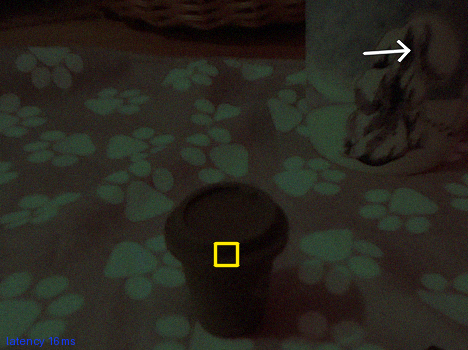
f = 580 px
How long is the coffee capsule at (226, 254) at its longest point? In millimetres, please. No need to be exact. Roughly 46 mm at its longest.
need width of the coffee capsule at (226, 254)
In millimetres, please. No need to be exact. It measures about 31 mm.
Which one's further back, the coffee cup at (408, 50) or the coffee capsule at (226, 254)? The coffee cup is the more distant one.
